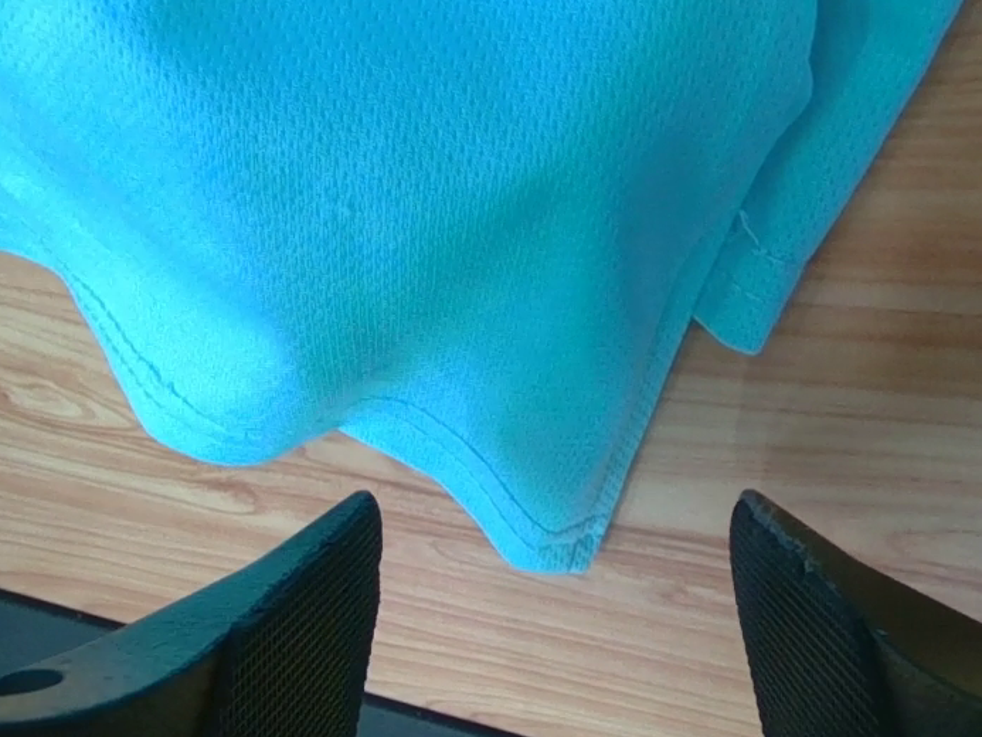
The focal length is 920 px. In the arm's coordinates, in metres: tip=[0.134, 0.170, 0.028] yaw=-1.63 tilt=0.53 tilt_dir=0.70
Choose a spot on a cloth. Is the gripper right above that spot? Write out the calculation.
Cloth: pixel (397, 138)
Where the gripper would land: (569, 494)
Error right in the picture ≈ -0.012 m
Error up in the picture ≈ 0.062 m
Picture right, in the arm's axes = (cos(yaw), sin(yaw)) = (cos(-1.63), sin(-1.63)) = (-0.059, -0.998)
Picture up, in the arm's axes = (-sin(yaw), cos(yaw)) = (0.998, -0.059)
Move = error right × picture right + error up × picture up = -0.012 × (-0.059, -0.998) + 0.062 × (0.998, -0.059) = (0.063, 0.008) m
Target = tip + move = (0.134, 0.170) + (0.063, 0.008) = (0.197, 0.178) m
Distance to move = √(0.063² + 0.008²) = 0.064 m
Lined up (within 0.02 m)? 0.064 ≥ 0.02, so no
